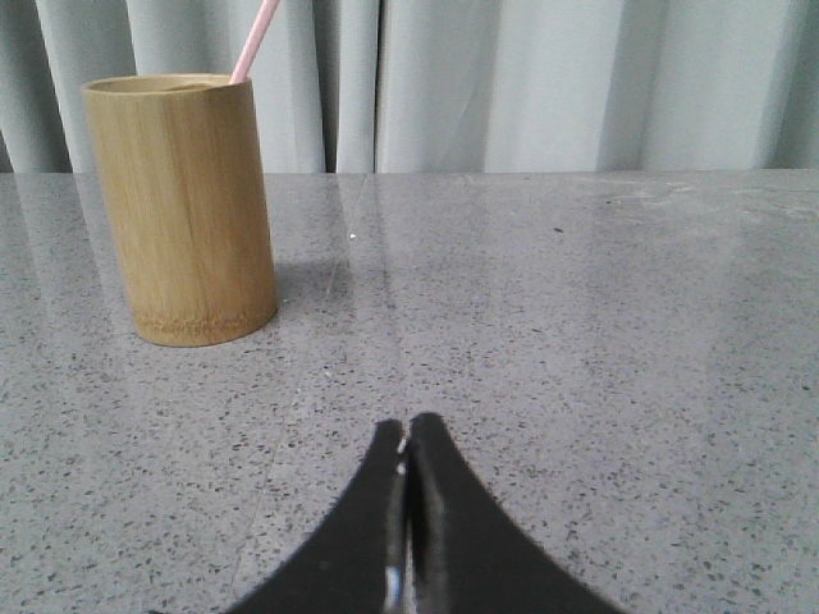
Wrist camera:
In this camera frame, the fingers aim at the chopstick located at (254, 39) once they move up.
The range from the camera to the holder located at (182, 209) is 300 millimetres.
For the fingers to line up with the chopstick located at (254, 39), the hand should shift 79 millimetres left.
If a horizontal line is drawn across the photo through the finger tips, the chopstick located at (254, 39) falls above it.
